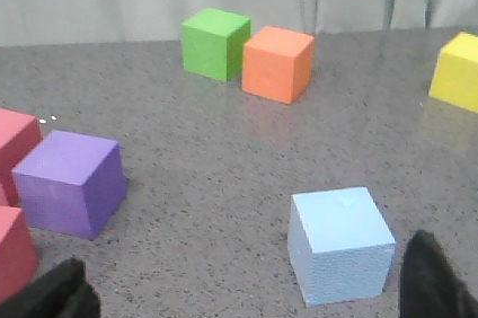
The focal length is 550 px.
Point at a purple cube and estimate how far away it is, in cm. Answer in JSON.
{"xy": [69, 180], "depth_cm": 42.1}
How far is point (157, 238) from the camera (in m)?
0.46
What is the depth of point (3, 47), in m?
0.71
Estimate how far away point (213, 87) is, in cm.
65.0
